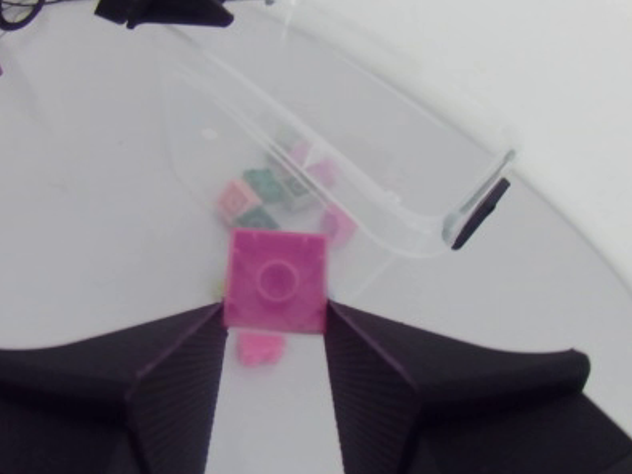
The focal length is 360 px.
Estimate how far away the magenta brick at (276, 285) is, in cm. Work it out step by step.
True size ≈ 3.0 cm
Endpoints: (273, 332), (281, 231)
Apparent size = √((281 − 273)² + (332 − 231)²) = 101 px
Distance = focal length × true size ÷ apparent size = 360 × 3.0 ÷ 101 = 10.7 cm
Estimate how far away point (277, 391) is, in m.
0.26
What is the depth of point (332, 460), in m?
0.23
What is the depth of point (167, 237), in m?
0.33
